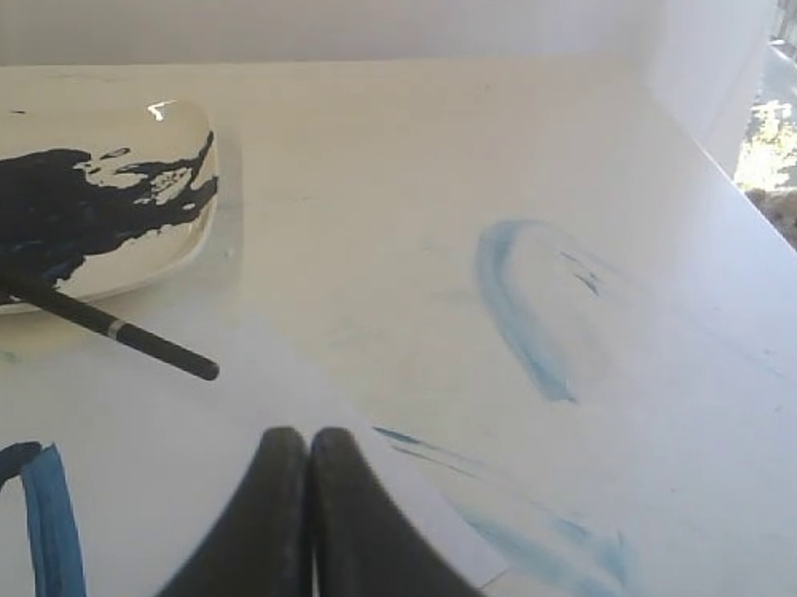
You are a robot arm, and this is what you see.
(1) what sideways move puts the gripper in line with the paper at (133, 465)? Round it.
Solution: left by 6 cm
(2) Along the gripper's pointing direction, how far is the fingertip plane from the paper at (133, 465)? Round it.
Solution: ~17 cm
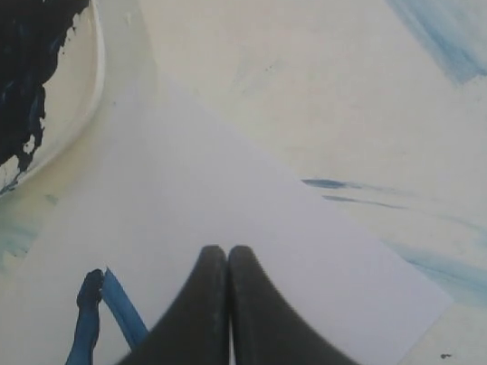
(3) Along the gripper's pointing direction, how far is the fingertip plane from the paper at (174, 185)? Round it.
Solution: ~12 cm
